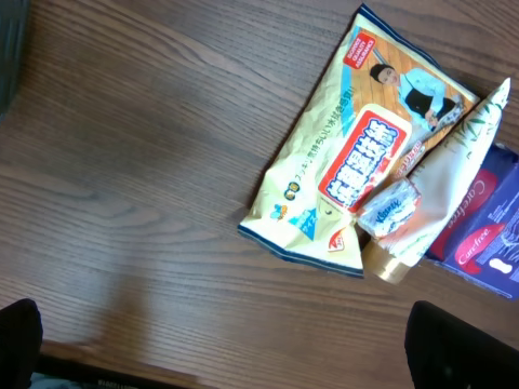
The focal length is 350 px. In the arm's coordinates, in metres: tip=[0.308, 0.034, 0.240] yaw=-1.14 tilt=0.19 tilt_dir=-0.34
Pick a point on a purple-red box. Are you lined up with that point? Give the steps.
Purple-red box: at (496, 244)
Going straight down, the gripper lands at: (183, 147)
Error right in the picture ≈ 0.314 m
Error up in the picture ≈ -0.095 m
Picture right, in the arm's axes = (cos(yaw), sin(yaw)) = (cos(-1.14), sin(-1.14)) = (0.418, -0.909)
Picture up, in the arm's axes = (-sin(yaw), cos(yaw)) = (0.909, 0.418)
Move = error right × picture right + error up × picture up = 0.314 × (0.418, -0.909) + (-0.095) × (0.909, 0.418) = (0.045, -0.325) m
New position = tip + move = (0.308, 0.034) + (0.045, -0.325) = (0.353, -0.291) m
Distance to move = √(0.045² + (-0.325)²) = 0.328 m
Lined up (within 0.02 m)? 0.328 ≥ 0.02, so no
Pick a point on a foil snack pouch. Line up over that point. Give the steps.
Foil snack pouch: at (386, 107)
Going straight down, the gripper lands at: (183, 147)
Error right in the picture ≈ 0.186 m
Error up in the picture ≈ 0.039 m
Picture right, in the arm's axes = (cos(yaw), sin(yaw)) = (cos(-1.14), sin(-1.14)) = (0.418, -0.909)
Picture up, in the arm's axes = (-sin(yaw), cos(yaw)) = (0.909, 0.418)
Move = error right × picture right + error up × picture up = 0.186 × (0.418, -0.909) + 0.039 × (0.909, 0.418) = (0.113, -0.153) m
New position = tip + move = (0.308, 0.034) + (0.113, -0.153) = (0.421, -0.119) m
Distance to move = √(0.113² + (-0.153)²) = 0.190 m
Already lined up (within 0.02 m)? 0.190 ≥ 0.02, so no
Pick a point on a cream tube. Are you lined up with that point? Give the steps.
Cream tube: at (441, 177)
Going straight down, the gripper lands at: (183, 147)
Error right in the picture ≈ 0.243 m
Error up in the picture ≈ -0.025 m
Picture right, in the arm's axes = (cos(yaw), sin(yaw)) = (cos(-1.14), sin(-1.14)) = (0.418, -0.909)
Picture up, in the arm's axes = (-sin(yaw), cos(yaw)) = (0.909, 0.418)
Move = error right × picture right + error up × picture up = 0.243 × (0.418, -0.909) + (-0.025) × (0.909, 0.418) = (0.079, -0.231) m
New position = tip + move = (0.308, 0.034) + (0.079, -0.231) = (0.387, -0.197) m
Distance to move = √(0.079² + (-0.231)²) = 0.244 m
Lined up (within 0.02 m)? 0.244 ≥ 0.02, so no
